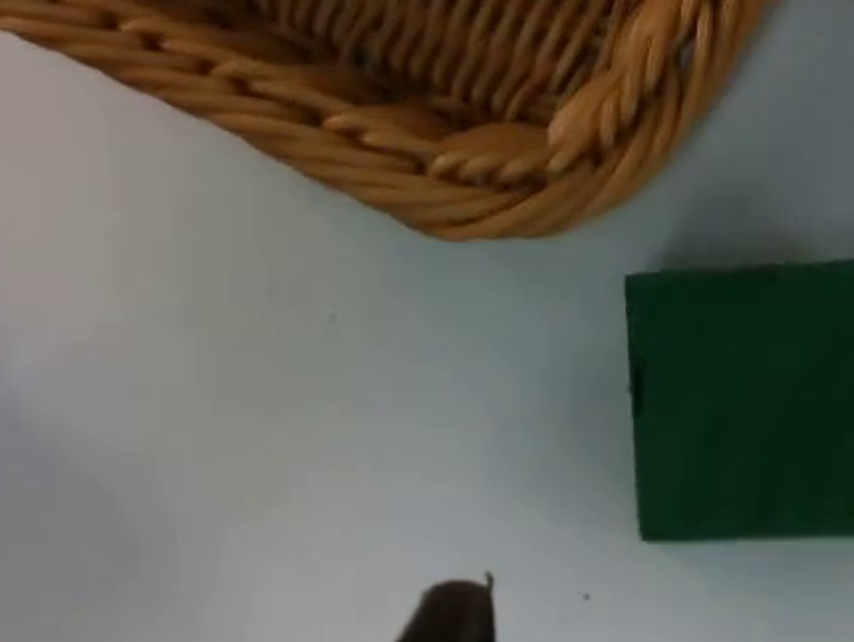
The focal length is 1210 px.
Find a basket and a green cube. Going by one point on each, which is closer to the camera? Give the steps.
Basket: at (473, 26), depth ≈ 27.5 cm
Green cube: at (769, 374), depth ≈ 21.5 cm
Depths: 21.5 < 27.5
Closer: green cube
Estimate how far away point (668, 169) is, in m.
0.276
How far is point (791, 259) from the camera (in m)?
0.269
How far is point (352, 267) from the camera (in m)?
0.280
